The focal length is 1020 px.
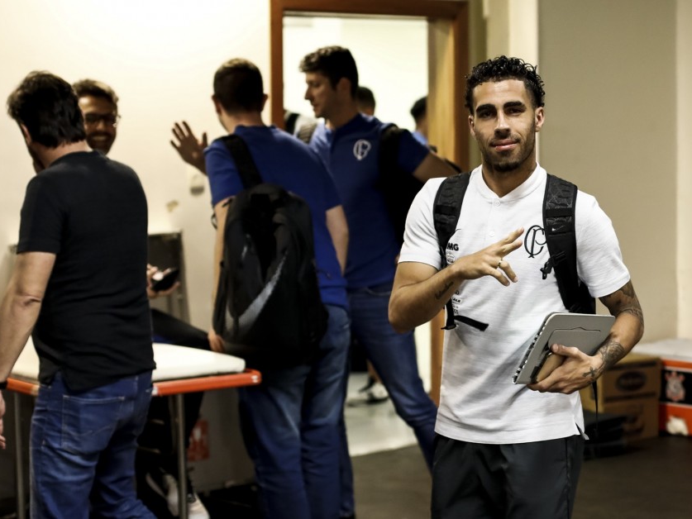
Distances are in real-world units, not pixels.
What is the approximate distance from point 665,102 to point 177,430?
357 cm

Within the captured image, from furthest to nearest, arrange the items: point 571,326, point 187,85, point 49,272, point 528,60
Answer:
point 528,60, point 187,85, point 49,272, point 571,326

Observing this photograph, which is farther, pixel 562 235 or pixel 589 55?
pixel 589 55

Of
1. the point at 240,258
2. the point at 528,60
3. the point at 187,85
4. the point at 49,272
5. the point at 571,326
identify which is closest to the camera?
the point at 571,326

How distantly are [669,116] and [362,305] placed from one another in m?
2.71

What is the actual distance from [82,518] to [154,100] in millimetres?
1994

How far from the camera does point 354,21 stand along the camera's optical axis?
328 inches

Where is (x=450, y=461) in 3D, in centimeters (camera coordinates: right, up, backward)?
(23, -45, -225)

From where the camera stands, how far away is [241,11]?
4.34m

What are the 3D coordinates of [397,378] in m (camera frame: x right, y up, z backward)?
(0.19, -0.44, -3.80)

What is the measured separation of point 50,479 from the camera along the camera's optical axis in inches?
105

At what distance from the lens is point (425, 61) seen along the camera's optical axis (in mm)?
8386

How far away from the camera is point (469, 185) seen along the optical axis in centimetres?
228

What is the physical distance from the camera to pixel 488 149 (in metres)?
2.19

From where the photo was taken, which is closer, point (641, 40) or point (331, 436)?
point (331, 436)

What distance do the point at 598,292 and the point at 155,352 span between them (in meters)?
1.75

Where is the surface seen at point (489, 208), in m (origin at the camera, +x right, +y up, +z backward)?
(0.31, 0.11, -2.21)

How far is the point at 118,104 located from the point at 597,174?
2.58 meters

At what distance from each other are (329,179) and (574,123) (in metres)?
2.09

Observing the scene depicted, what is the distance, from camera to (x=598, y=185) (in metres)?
5.41

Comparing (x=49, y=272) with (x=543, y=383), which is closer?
(x=543, y=383)

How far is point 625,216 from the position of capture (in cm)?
555

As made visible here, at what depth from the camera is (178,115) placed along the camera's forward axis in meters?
4.27
